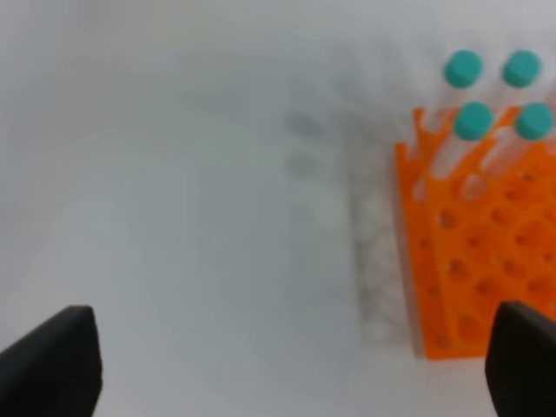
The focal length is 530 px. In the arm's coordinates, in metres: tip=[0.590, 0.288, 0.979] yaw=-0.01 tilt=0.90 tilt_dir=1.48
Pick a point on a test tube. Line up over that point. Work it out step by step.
Test tube: pixel (473, 121)
Spot straight below the gripper: below the image
Gap right in the image ≈ 0.115 m
Gap up in the image ≈ 0.149 m
Image right, in the arm's axes = (cos(yaw), sin(yaw)) = (cos(-0.01), sin(-0.01)) = (1.000, -0.010)
Image up, in the arm's axes = (-sin(yaw), cos(yaw)) = (0.010, 1.000)
Move = gap right * image right + gap up * image up = 0.115 * (1.000, -0.010) + 0.149 * (0.010, 1.000) = (0.116, 0.148) m
Target = tip + move = (0.590, 0.288) + (0.116, 0.148) = (0.706, 0.436) m
Distance to move = sqrt(0.116^2 + 0.148^2) = 0.188 m
Lined up already (within 0.02 m)? 0.188 >= 0.02, so no
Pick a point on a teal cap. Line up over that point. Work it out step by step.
Teal cap: pixel (522, 69)
Spot straight below the gripper: below the image
Gap right in the image ≈ 0.144 m
Gap up in the image ≈ 0.181 m
Image right, in the arm's axes = (cos(yaw), sin(yaw)) = (cos(-0.01), sin(-0.01)) = (1.000, -0.010)
Image up, in the arm's axes = (-sin(yaw), cos(yaw)) = (0.010, 1.000)
Move = gap right * image right + gap up * image up = 0.144 * (1.000, -0.010) + 0.181 * (0.010, 1.000) = (0.146, 0.180) m
Target = tip + move = (0.590, 0.288) + (0.146, 0.180) = (0.736, 0.468) m
Distance to move = sqrt(0.146^2 + 0.180^2) = 0.232 m
Lined up already (within 0.02 m)? 0.232 >= 0.02, so no
